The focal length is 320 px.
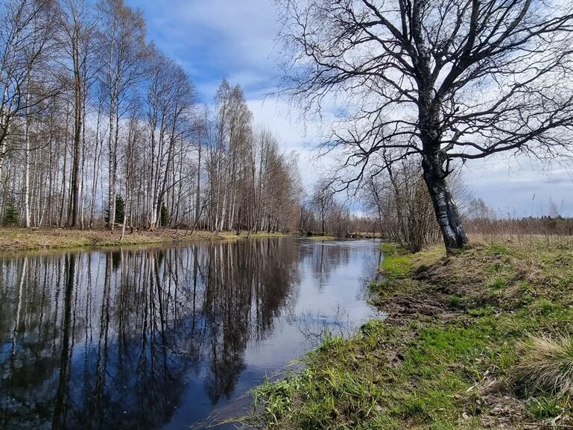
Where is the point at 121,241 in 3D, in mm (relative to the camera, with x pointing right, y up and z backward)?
(-10926, -1735, -21139)

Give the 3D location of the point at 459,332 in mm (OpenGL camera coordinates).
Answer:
(2400, -1637, -4437)

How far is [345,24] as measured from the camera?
29.0 ft

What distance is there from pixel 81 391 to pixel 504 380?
4167 millimetres

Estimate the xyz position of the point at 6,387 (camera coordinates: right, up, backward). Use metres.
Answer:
(-2.95, -1.82, -3.35)

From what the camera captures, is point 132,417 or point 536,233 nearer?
point 132,417

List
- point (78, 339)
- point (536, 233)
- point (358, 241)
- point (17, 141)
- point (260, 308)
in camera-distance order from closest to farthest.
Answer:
point (78, 339) → point (260, 308) → point (536, 233) → point (17, 141) → point (358, 241)

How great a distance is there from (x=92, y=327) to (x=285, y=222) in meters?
59.0

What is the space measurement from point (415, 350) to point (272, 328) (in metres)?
2.72

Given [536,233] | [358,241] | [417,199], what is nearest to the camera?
[536,233]

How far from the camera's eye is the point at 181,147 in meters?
31.6

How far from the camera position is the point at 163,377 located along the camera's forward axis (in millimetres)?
3913

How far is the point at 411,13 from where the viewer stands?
923cm

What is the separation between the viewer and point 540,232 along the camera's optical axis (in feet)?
37.2

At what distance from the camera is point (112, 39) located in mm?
22079

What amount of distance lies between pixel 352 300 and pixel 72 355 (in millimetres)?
5936

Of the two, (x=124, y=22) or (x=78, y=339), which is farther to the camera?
(x=124, y=22)

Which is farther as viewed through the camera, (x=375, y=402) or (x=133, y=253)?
(x=133, y=253)

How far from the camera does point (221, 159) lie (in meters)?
36.5

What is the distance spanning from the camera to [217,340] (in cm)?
532

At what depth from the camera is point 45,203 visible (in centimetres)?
3817

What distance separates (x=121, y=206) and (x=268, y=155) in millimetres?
21605

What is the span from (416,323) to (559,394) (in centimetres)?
306
